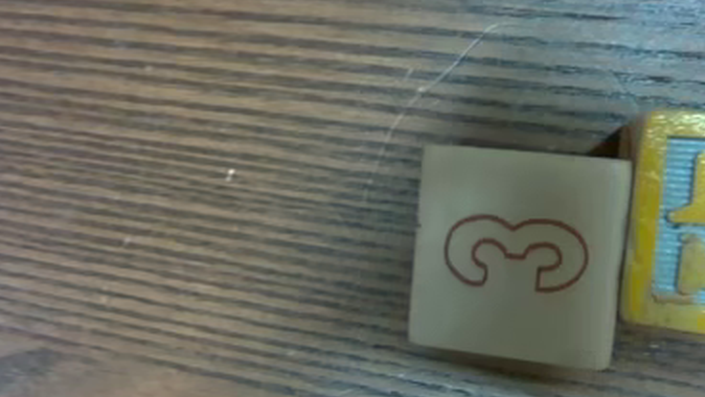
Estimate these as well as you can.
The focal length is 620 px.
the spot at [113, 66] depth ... 139 millimetres.
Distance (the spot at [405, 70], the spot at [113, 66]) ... 64 millimetres.
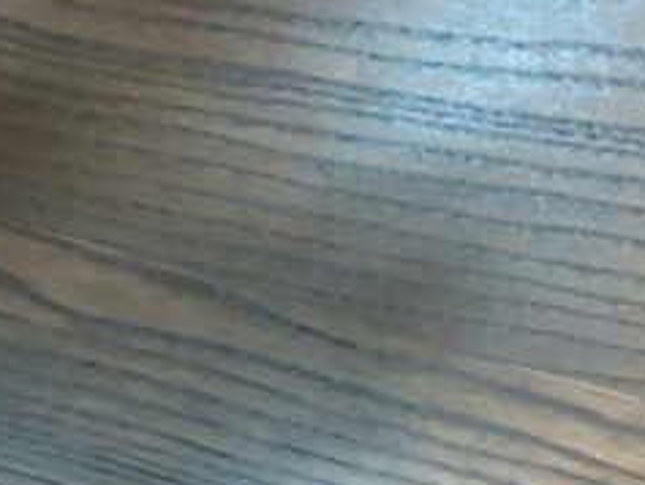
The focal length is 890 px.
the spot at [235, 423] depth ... 192 millimetres.
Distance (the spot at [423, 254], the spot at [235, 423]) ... 54 millimetres.
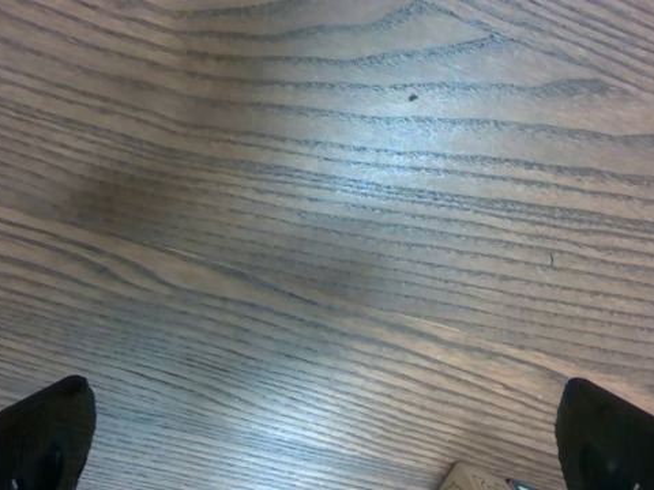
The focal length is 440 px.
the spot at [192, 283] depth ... 181 millimetres.
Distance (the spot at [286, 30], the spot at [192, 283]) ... 105 millimetres.
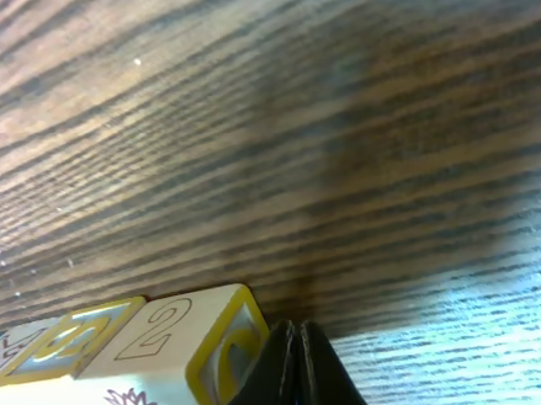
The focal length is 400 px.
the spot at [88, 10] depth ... 84 millimetres.
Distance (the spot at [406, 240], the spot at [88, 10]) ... 81 millimetres.
